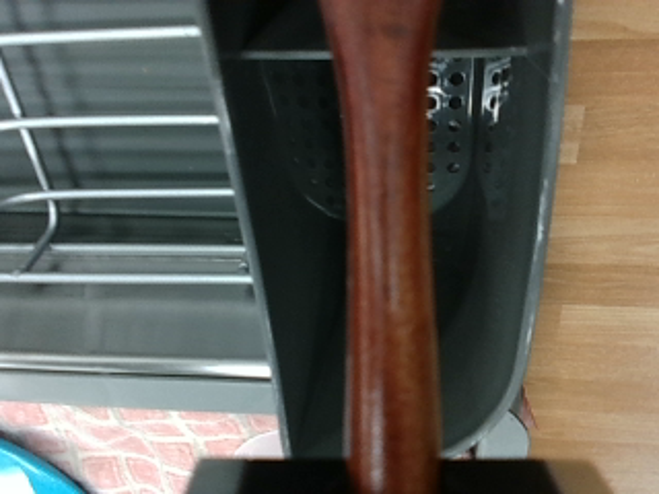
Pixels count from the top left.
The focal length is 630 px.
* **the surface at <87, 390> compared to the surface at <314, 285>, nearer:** The surface at <314, 285>
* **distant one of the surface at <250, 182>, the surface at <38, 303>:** The surface at <38, 303>
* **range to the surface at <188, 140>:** 0.25 m
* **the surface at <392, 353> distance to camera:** 0.08 m
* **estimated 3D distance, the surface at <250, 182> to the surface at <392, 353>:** 0.05 m
